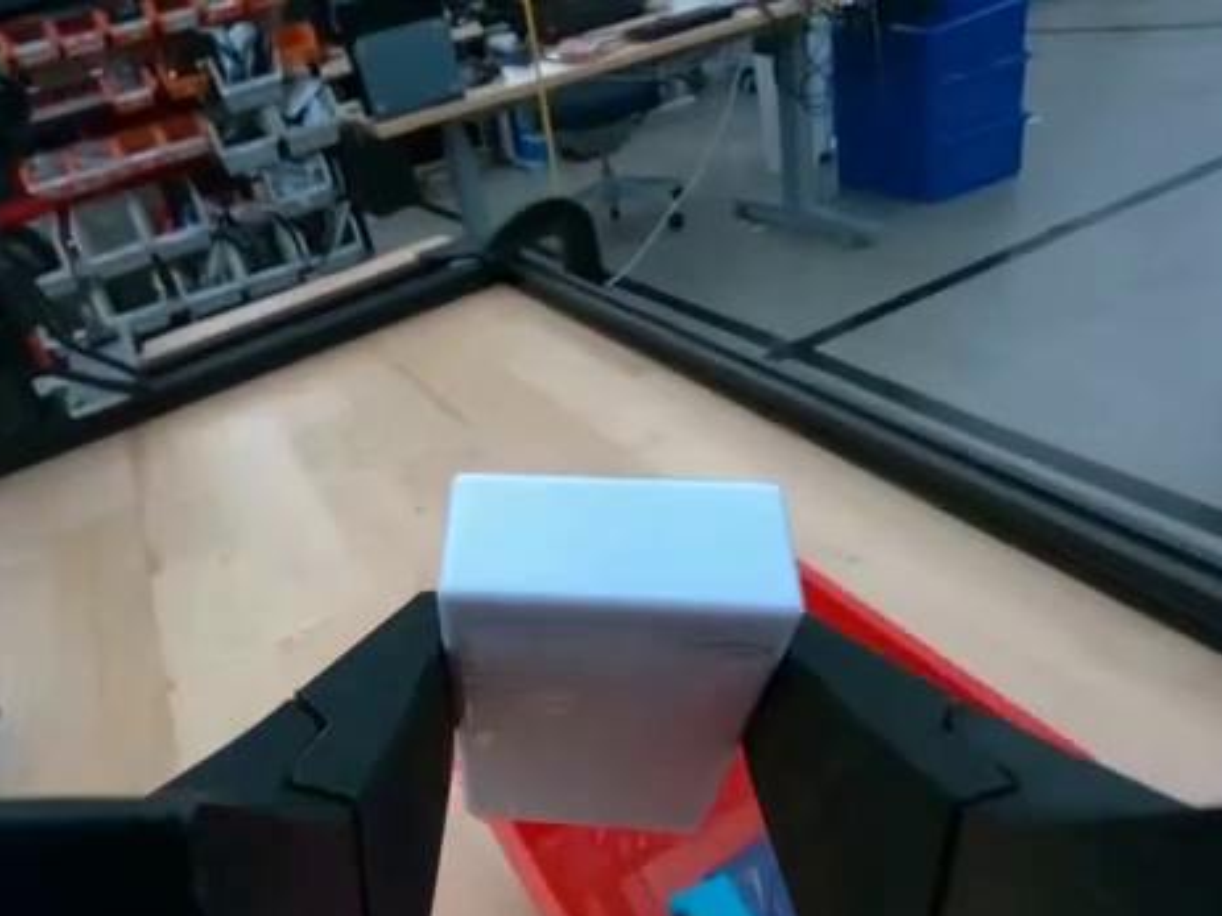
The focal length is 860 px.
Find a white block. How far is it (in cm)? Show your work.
Pixel: (618, 579)
Endpoints: (448, 648), (780, 658)
Apparent size = √((780 − 448)² + (658 − 648)²) = 332 px
Real size ≈ 3.3 cm
Distance from the camera = focal length × real size / apparent size = 860 × 3.3 / 332 = 8.5 cm
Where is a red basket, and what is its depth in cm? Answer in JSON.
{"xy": [605, 875], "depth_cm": 22.2}
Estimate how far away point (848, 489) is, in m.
0.359
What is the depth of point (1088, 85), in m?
3.650
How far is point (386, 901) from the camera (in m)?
0.068
